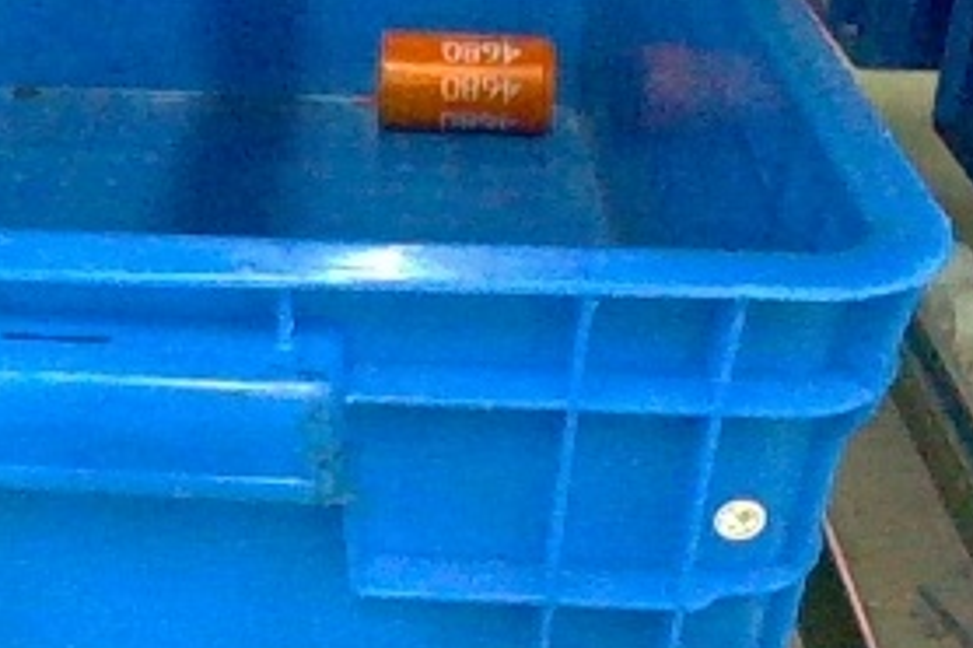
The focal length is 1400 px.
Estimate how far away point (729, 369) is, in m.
0.247
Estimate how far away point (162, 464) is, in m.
0.246
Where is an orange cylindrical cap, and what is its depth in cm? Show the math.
Position in the image: (442, 82)
Opposite edges: (379, 82), (554, 82)
Apparent size = 554 − 379 = 175 px
Real size ≈ 7.8 cm
Distance = focal length × real size ÷ apparent size = 1400 × 7.8 ÷ 175 = 62.4 cm
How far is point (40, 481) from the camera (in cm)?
24.7
